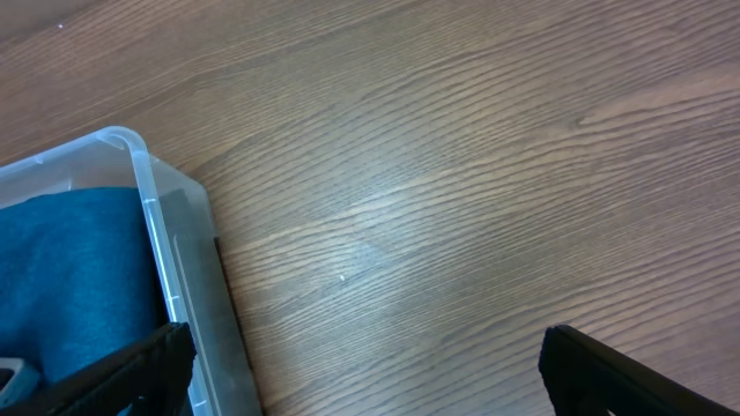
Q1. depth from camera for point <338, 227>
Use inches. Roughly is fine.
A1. 16 inches.

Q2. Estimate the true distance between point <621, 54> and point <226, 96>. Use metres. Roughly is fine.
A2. 0.46 metres.

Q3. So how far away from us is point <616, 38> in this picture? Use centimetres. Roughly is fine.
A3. 42 centimetres.

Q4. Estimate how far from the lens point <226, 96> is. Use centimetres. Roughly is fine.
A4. 45 centimetres.

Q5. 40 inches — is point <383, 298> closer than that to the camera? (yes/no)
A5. Yes.

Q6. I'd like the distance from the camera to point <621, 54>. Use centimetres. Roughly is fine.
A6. 41 centimetres.

